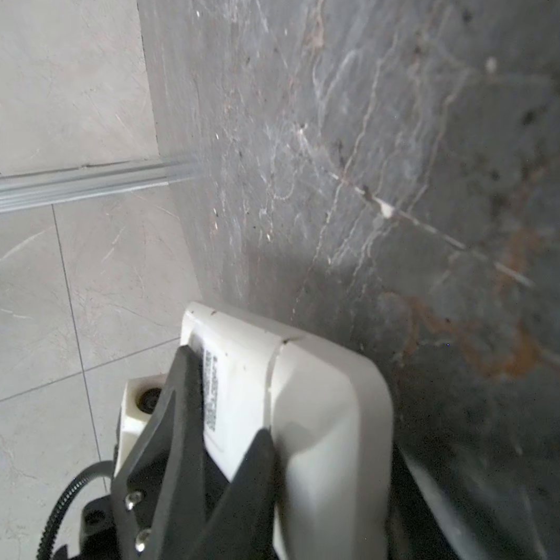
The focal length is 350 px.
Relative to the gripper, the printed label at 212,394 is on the left.
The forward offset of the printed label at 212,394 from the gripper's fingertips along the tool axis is 0.03 m.
